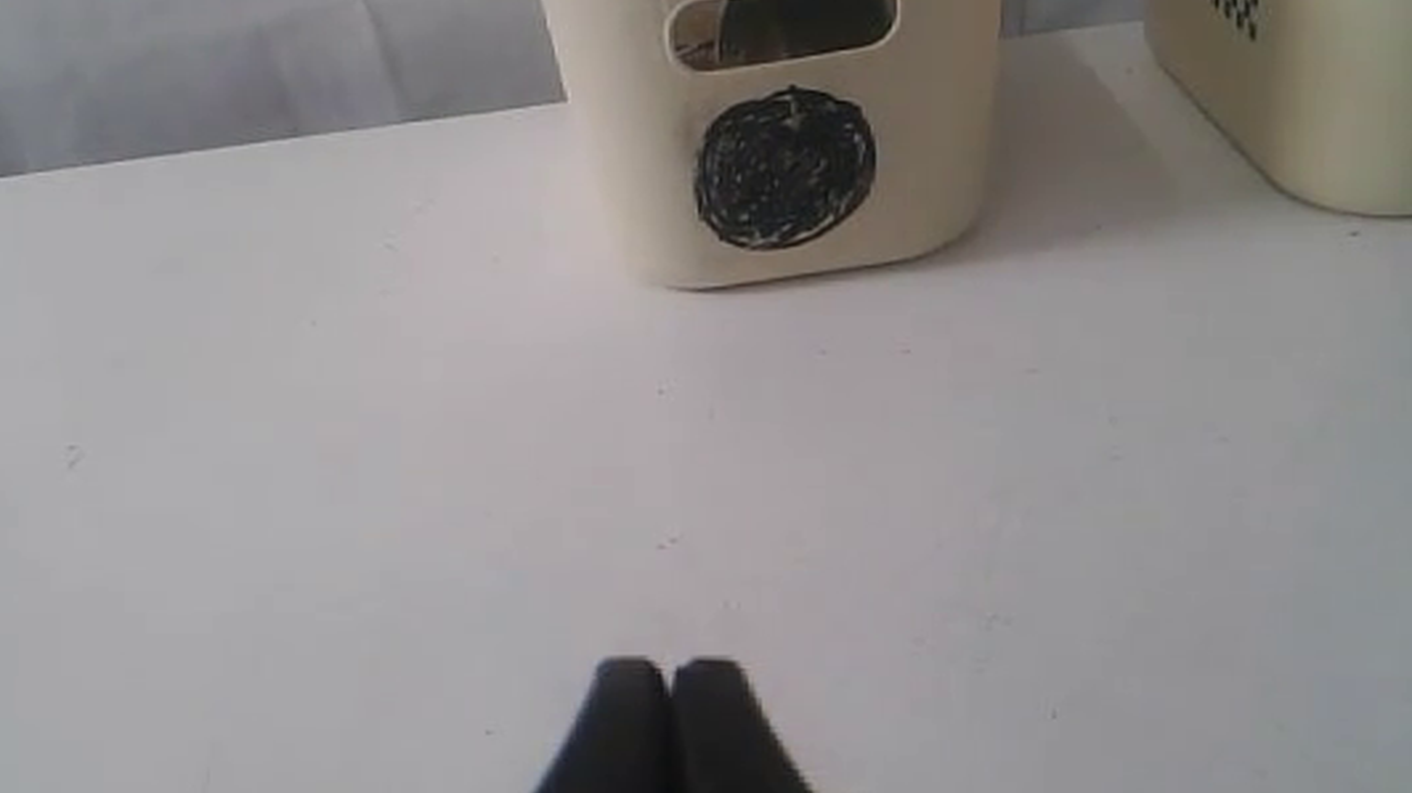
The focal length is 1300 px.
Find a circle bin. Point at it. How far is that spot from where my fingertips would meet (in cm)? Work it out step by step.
Where the fingertips would meet: pixel (670, 753), depth ≈ 12.0 cm
Circle bin: pixel (818, 139), depth ≈ 46.6 cm
Forward = object depth - fingertip depth = 46.6 - 12.0 = 34.6 cm
Right of the fingertips ≈ 5.8 cm
Down from the fingertips ≈ -12.7 cm
Distance = sqrt(forward^2 + right^2 + down^2) = sqrt(34.6^2 + 5.8^2 + (-12.7)^2) = 37.3 cm
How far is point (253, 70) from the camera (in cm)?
76.8
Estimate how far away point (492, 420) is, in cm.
46.5
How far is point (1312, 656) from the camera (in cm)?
32.5
